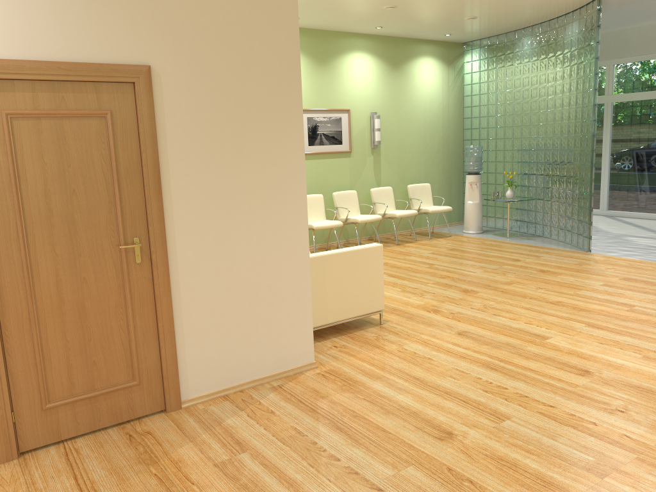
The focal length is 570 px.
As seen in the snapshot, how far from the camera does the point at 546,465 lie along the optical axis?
2858 mm

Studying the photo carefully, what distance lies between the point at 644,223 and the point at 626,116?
2.15 m

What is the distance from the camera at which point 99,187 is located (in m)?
3.21

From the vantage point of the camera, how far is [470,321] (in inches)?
203

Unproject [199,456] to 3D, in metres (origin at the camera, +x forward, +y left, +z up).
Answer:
(3.07, 0.69, -1.14)

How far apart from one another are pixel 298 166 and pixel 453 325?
7.03ft

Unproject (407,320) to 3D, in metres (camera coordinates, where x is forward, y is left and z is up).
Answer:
(5.25, -0.73, -0.69)

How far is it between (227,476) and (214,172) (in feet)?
5.90

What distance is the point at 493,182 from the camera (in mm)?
10217

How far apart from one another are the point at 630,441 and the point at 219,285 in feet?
8.35

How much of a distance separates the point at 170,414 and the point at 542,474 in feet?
7.18

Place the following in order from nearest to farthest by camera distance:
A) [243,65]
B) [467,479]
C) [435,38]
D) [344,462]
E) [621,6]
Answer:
[467,479]
[344,462]
[243,65]
[621,6]
[435,38]

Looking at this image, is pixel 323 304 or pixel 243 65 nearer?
pixel 243 65

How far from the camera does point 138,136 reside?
330cm

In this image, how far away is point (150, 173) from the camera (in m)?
3.34

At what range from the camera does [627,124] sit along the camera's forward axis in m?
10.8

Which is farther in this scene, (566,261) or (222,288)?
(566,261)

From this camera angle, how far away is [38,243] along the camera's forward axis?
3.07 m

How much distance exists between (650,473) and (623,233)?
7.42 m

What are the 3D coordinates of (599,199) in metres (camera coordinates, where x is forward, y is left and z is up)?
(11.45, -5.47, 0.94)

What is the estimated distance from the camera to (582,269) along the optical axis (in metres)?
6.95

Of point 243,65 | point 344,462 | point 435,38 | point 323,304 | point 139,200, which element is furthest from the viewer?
point 435,38

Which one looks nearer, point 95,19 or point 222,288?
point 95,19
